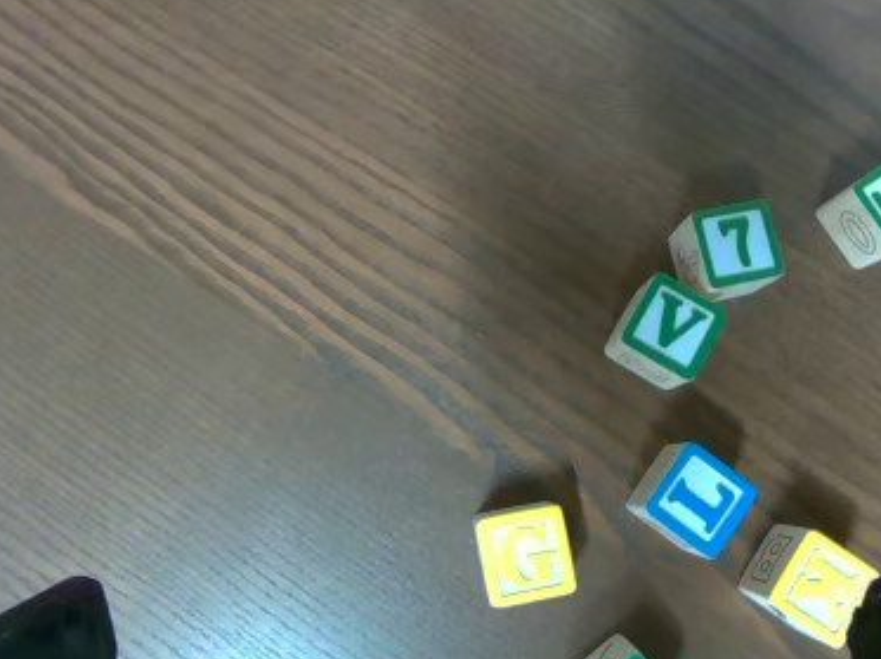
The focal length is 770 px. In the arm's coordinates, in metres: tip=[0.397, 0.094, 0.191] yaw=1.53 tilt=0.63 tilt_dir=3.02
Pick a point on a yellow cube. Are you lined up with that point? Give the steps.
Yellow cube: at (520, 532)
Where the gripper would land if lowered straight down: (440, 534)
Offset right in the image ≈ 0.027 m
Offset up in the image ≈ 0.002 m
Image right, in the arm's axes = (cos(yaw), sin(yaw)) = (cos(1.53), sin(1.53)) = (0.041, 0.999)
Image up, in the arm's axes = (-sin(yaw), cos(yaw)) = (-0.999, 0.041)
Move = offset right × image right + offset up × image up = 0.027 × (0.041, 0.999) + 0.002 × (-0.999, 0.041) = (-0.001, 0.027) m
Target = tip + move = (0.397, 0.094) + (-0.001, 0.027) = (0.396, 0.121) m
Length of the move = √((-0.001)² + 0.027²) = 0.027 m
Lined up (within 0.02 m)? 0.027 ≥ 0.02, so no
